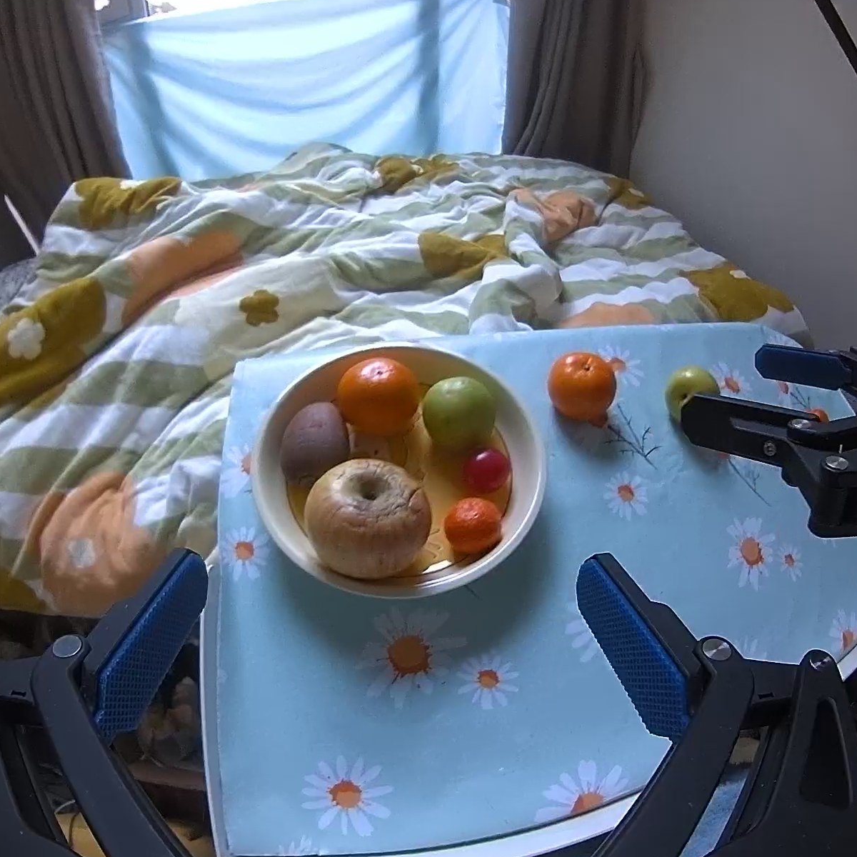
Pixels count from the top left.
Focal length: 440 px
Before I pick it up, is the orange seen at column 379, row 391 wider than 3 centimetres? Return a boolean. True
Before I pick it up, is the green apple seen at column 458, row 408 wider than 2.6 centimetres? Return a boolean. True
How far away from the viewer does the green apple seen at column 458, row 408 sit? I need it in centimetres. 29.2 centimetres
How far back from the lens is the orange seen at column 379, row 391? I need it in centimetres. 30.0 centimetres
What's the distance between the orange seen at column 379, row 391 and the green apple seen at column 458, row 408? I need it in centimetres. 5.5 centimetres
